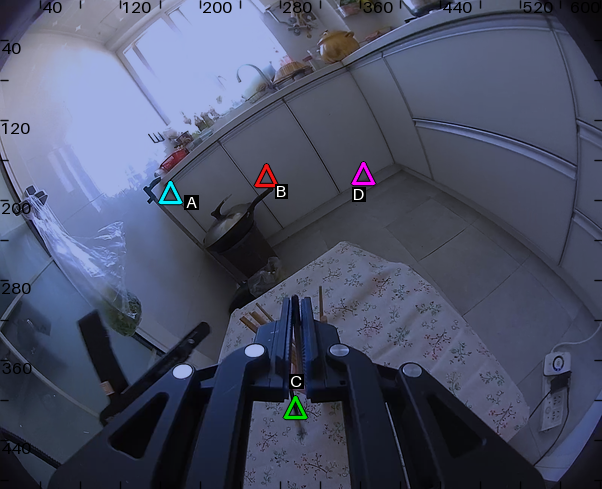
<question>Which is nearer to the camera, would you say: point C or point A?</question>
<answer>point C</answer>
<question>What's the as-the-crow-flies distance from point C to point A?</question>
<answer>125.4 cm</answer>
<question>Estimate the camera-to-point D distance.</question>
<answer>130.4 cm</answer>
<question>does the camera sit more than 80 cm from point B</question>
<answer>yep</answer>
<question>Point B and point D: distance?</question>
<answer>57.3 cm</answer>
